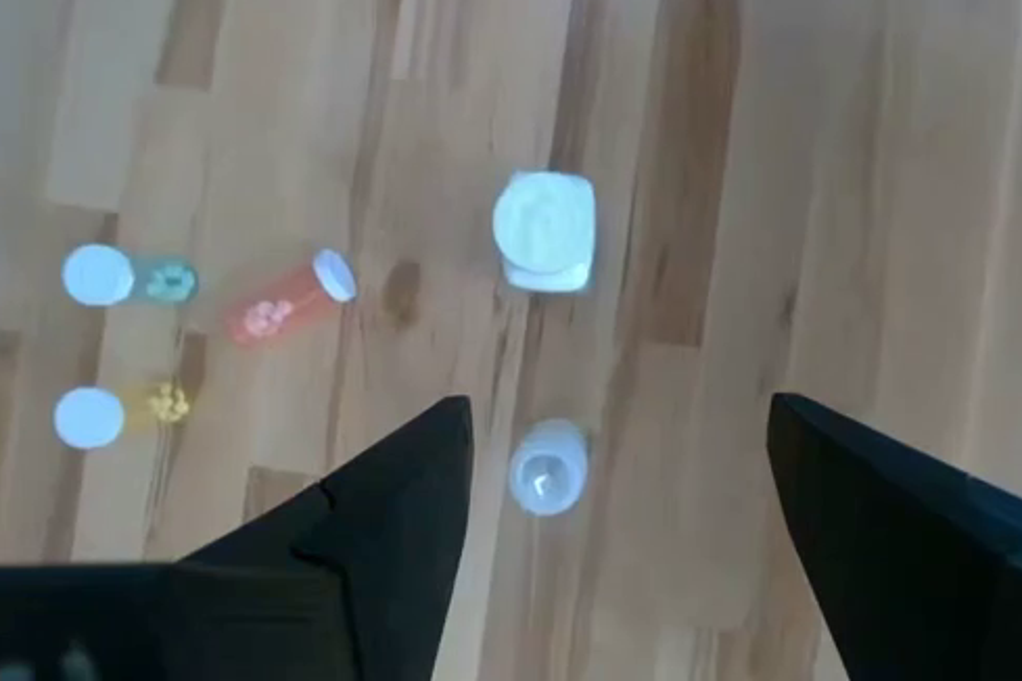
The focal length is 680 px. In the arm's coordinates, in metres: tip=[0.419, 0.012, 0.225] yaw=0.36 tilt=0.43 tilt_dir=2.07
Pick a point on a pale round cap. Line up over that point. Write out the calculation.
Pale round cap: at (333, 272)
Going straight down, the gripper lands at: (618, 375)
Offset right in the picture ≈ -0.136 m
Offset up in the picture ≈ 0.048 m
Picture right, in the arm's axes = (cos(yaw), sin(yaw)) = (cos(0.36), sin(0.36)) = (0.936, 0.352)
Picture up, in the arm's axes = (-sin(yaw), cos(yaw)) = (-0.352, 0.936)
Move = offset right × picture right + offset up × picture up = -0.136 × (0.936, 0.352) + 0.048 × (-0.352, 0.936) = (-0.144, -0.003) m
New position = tip + move = (0.419, 0.012) + (-0.144, -0.003) = (0.275, 0.009) m
Length of the move = √((-0.144)² + (-0.003)²) = 0.144 m
Lined up before moving (within 0.02 m)? 0.144 ≥ 0.02, so no
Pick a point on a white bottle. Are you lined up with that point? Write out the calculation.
White bottle: at (550, 464)
Going straight down, the gripper lands at: (618, 375)
Offset right in the picture ≈ -0.028 m
Offset up in the picture ≈ -0.035 m
Picture right, in the arm's axes = (cos(yaw), sin(yaw)) = (cos(0.36), sin(0.36)) = (0.936, 0.352)
Picture up, in the arm's axes = (-sin(yaw), cos(yaw)) = (-0.352, 0.936)
Move = offset right × picture right + offset up × picture up = -0.028 × (0.936, 0.352) + (-0.035) × (-0.352, 0.936) = (-0.014, -0.043) m
New position = tip + move = (0.419, 0.012) + (-0.014, -0.043) = (0.405, -0.031) m
Length of the move = √((-0.014)² + (-0.043)²) = 0.045 m
Lined up (within 0.02 m)? 0.045 ≥ 0.02, so no
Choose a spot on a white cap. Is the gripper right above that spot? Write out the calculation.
White cap: at (90, 416)
Going straight down, the gripper lands at: (618, 375)
Offset right in the picture ≈ -0.242 m
Offset up in the picture ≈ -0.020 m
Picture right, in the arm's axes = (cos(yaw), sin(yaw)) = (cos(0.36), sin(0.36)) = (0.936, 0.352)
Picture up, in the arm's axes = (-sin(yaw), cos(yaw)) = (-0.352, 0.936)
Move = offset right × picture right + offset up × picture up = -0.242 × (0.936, 0.352) + (-0.020) × (-0.352, 0.936) = (-0.219, -0.104) m
New position = tip + move = (0.419, 0.012) + (-0.219, -0.104) = (0.200, -0.092) m
Length of the move = √((-0.219)² + (-0.104)²) = 0.242 m
Lined up (within 0.02 m)? 0.242 ≥ 0.02, so no
